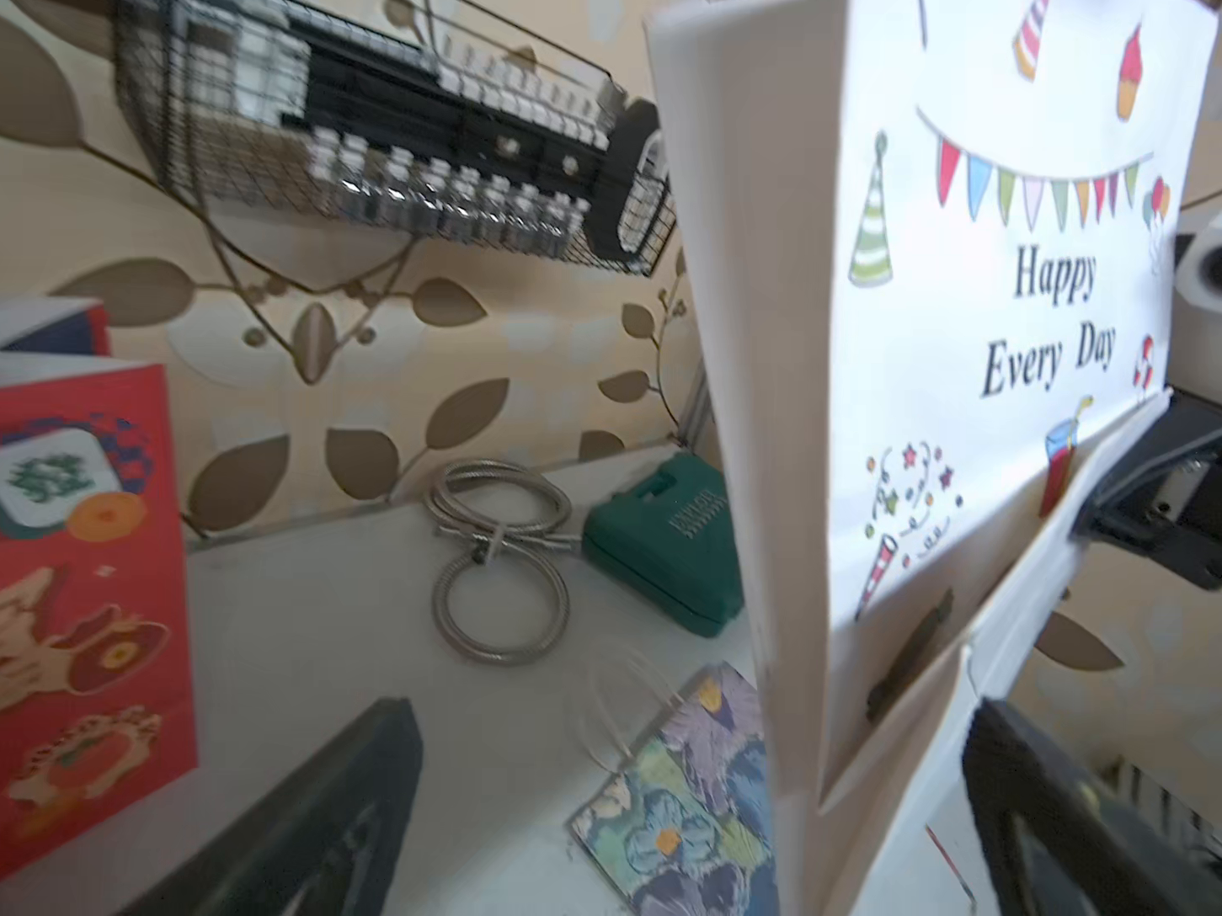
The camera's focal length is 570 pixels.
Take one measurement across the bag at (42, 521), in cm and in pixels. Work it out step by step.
Real size: about 27.7 cm
Endpoints: (42, 299), (42, 854)
Size in pixels = 854 - 299 = 555 px
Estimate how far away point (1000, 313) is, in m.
0.15
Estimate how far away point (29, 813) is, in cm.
29.1
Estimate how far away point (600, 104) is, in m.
0.43
